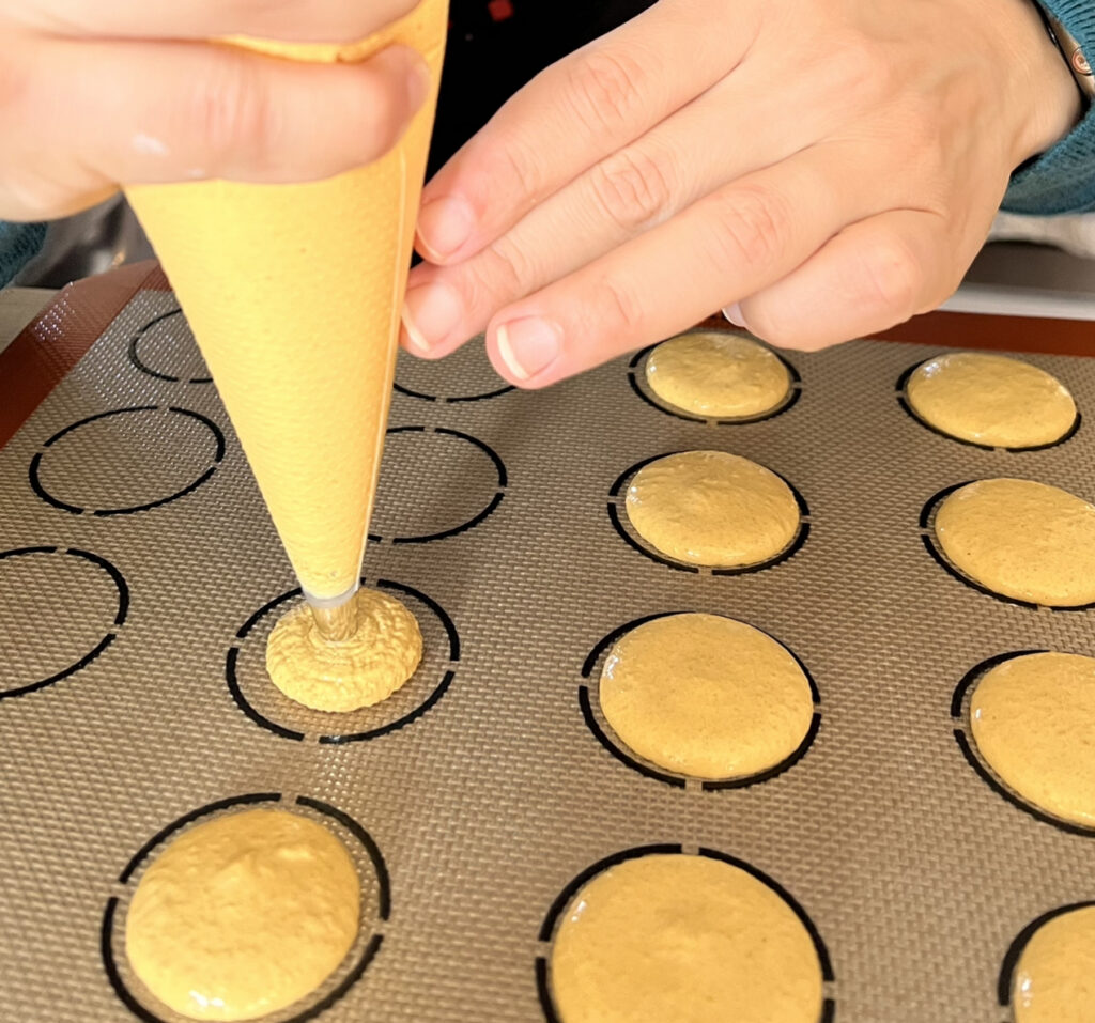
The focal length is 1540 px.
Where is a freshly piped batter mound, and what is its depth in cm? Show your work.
Position in the image: (705, 695)
Endpoints: (602, 672), (811, 718)
Size in the image = √((811 - 602)² + (718 - 672)²) = 214 px
True size ≈ 3.5 cm
Depth = focal length · true size / size in the image = 1540 · 3.5 / 214 = 25.2 cm
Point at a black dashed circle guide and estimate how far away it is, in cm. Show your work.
Position in the image: (657, 771)
Endpoints: (579, 694), (806, 753)
Size in the image = √((806 - 579)² + (753 - 694)²) = 235 px
True size ≈ 3.9 cm
Depth = focal length · true size / size in the image = 1540 · 3.9 / 235 = 25.6 cm
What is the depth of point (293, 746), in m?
0.249
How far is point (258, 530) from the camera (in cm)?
29.0
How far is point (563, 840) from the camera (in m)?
0.238
